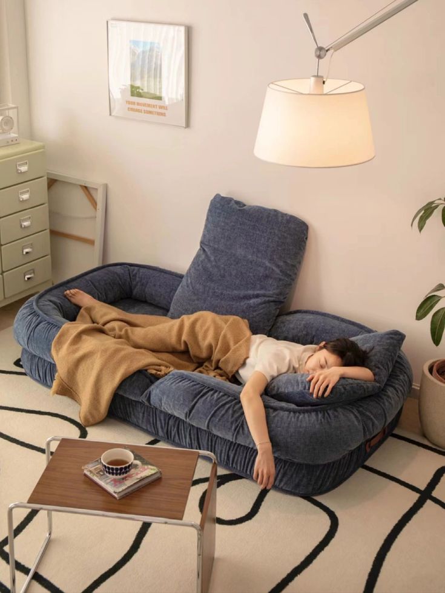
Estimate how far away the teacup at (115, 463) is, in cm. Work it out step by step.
Edges: (100, 460), (134, 460)
Real size ≈ 9.8 cm
Size in pixels = 134 − 100 = 34 px
Focal length ≈ 690 px
Distance = focal length × real size ÷ size in pixels = 690 × 9.8 ÷ 34 = 198.9 cm
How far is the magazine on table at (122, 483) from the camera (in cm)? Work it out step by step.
Edges: (83, 468), (160, 476)
Real size ≈ 22.3 cm
Size in pixels = √((160 − 83)² + (476 − 468)²) = 77 px
Distance = focal length × real size ÷ size in pixels = 690 × 22.3 ÷ 77 = 199.8 cm
